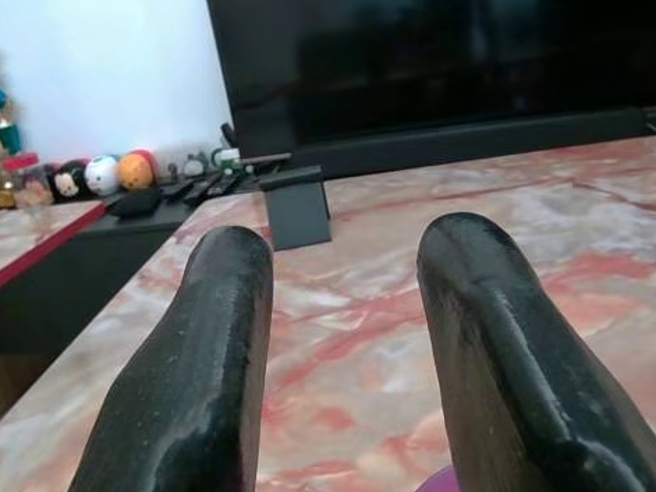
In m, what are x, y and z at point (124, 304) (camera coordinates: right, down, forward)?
(-0.210, 0.060, 0.573)

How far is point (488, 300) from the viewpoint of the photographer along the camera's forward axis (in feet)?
0.251

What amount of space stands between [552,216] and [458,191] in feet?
0.496

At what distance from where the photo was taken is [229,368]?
0.213 ft

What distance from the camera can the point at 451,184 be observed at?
29.25 inches

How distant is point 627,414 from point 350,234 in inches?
22.78

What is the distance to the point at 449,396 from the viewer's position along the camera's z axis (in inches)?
3.82

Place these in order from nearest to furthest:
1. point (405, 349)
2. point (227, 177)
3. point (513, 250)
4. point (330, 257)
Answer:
point (513, 250) → point (405, 349) → point (330, 257) → point (227, 177)

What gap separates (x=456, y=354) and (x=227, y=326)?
0.115ft

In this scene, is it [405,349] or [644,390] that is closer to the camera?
[644,390]

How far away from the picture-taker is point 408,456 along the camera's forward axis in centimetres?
31.8

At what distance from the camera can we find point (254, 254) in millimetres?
95

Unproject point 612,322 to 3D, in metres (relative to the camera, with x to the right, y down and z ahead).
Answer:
(0.196, 0.053, 0.398)

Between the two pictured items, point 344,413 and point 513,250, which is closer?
point 513,250

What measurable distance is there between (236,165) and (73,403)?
4.125 ft

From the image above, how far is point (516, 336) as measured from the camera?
70 millimetres

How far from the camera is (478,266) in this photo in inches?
3.36

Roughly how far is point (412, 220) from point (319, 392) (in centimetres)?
30.5

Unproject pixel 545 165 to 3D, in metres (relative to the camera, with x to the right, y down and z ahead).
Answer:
(0.286, -0.107, 0.748)

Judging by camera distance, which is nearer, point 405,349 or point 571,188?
point 405,349

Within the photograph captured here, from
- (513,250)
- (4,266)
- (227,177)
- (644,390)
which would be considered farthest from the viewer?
(227,177)

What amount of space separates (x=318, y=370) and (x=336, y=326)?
2.25 inches

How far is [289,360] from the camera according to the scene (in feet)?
1.400
